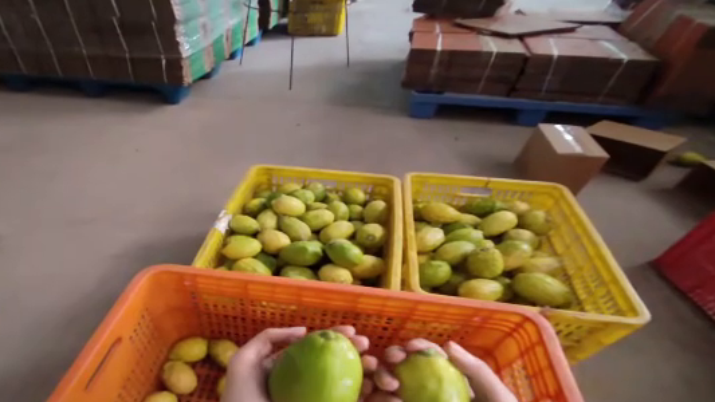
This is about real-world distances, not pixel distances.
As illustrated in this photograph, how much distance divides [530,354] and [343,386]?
1.521 ft

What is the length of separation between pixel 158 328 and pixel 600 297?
0.800m

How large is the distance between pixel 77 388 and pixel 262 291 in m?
0.305

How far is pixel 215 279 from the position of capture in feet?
2.015

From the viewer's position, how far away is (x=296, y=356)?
0.249m

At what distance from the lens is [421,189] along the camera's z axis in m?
1.125

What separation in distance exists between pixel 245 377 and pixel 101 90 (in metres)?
2.220

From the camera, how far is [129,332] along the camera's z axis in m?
0.541

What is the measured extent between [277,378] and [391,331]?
483mm

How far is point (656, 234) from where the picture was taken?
180.7 cm

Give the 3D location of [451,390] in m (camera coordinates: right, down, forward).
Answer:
(0.056, 0.155, 0.258)

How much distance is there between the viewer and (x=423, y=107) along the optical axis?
2097mm

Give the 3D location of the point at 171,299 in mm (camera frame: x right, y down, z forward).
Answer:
(-329, 230, 680)

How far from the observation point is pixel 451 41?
1991mm

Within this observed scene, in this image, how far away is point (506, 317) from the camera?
655 mm

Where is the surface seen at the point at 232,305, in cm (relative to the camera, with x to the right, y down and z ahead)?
(-21.2, 23.7, 67.3)

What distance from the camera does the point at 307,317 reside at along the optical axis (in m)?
0.681

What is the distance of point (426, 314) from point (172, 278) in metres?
0.404
